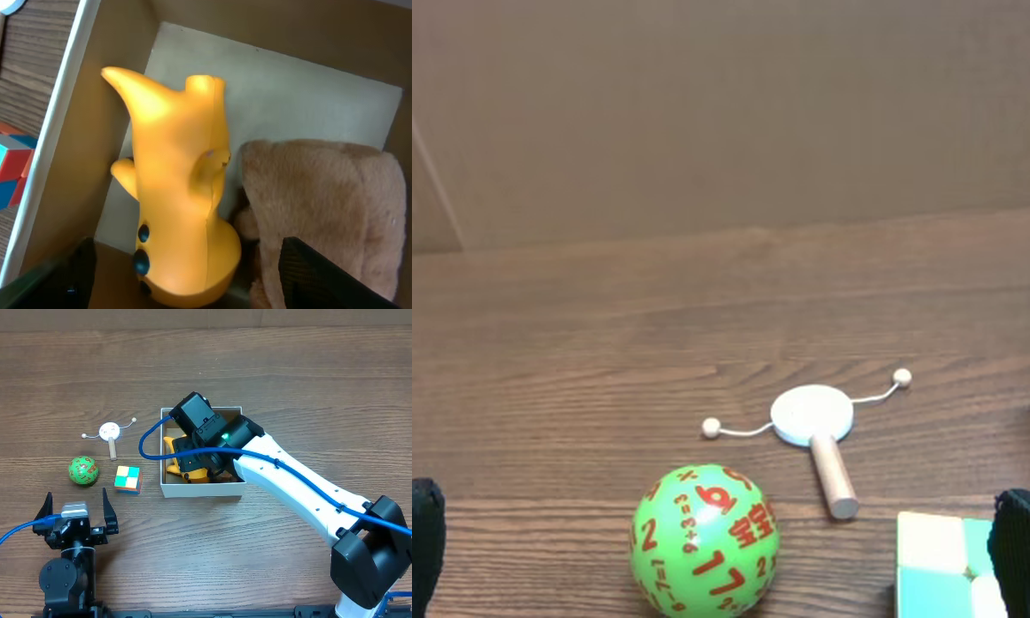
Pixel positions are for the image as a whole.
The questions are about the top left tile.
Q: Estimate how far the yellow plastic toy at 176,175 sits to the left or right of the gripper tips.
A: 0.3 cm to the left
Q: Estimate how far the brown plush at 327,211 sits to the left or right of the gripper tips.
A: 6.4 cm to the right
Q: How far forward must the end effector still travel before its fingertips draw even with the brown plush at 327,211?
A: Approx. 3.3 cm
